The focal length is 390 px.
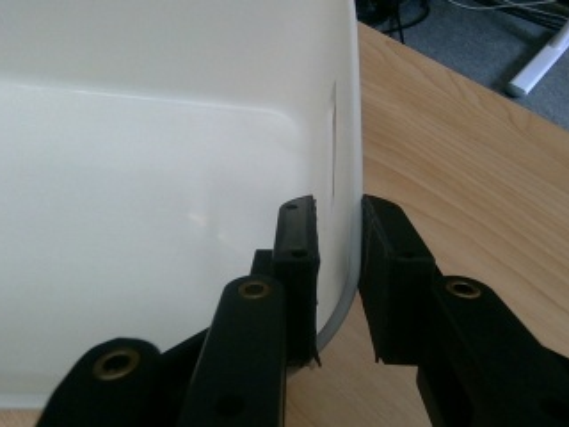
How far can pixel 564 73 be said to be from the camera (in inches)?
52.59

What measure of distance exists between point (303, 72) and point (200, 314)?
142mm

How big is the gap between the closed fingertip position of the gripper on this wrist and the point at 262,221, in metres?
0.097

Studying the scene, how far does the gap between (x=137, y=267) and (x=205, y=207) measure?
0.046 metres

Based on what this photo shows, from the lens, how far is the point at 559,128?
26.6 centimetres

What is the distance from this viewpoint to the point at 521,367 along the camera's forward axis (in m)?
0.052

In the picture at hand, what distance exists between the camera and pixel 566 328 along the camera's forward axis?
18.3 cm

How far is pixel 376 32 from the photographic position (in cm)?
31.9

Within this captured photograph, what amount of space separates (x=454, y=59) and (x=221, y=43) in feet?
4.530

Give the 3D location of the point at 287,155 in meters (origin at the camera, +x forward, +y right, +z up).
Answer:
(0.230, 0.002, 0.034)

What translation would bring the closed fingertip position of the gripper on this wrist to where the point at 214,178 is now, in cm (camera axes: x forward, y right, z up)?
(10.7, -5.2, 2.8)

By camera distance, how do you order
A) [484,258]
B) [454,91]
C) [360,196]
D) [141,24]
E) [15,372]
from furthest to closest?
[454,91] > [141,24] > [484,258] > [15,372] > [360,196]

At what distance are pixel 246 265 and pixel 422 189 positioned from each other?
0.114 metres

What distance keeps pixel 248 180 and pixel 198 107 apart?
6.5 centimetres

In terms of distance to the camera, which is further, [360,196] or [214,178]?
[214,178]

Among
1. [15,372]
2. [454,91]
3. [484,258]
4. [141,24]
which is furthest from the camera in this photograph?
[454,91]

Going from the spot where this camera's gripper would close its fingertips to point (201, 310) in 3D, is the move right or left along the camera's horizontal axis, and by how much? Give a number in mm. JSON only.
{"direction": "left", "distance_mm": 51}

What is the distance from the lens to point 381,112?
264mm

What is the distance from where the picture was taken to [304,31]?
0.670 feet

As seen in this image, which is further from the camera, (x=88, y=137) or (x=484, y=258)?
(x=88, y=137)

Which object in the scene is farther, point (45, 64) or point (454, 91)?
point (454, 91)

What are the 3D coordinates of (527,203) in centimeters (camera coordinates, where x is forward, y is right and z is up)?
(22.6, 14.6, 0.6)

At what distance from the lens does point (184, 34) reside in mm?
221

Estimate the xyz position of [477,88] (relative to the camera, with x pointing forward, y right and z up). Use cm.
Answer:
(28.5, 14.6, 9.5)

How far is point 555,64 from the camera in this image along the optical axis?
1.365 m

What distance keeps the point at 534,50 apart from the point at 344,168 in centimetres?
170.3

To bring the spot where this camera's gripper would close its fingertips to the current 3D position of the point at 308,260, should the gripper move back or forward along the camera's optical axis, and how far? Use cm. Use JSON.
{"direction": "back", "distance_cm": 3.6}
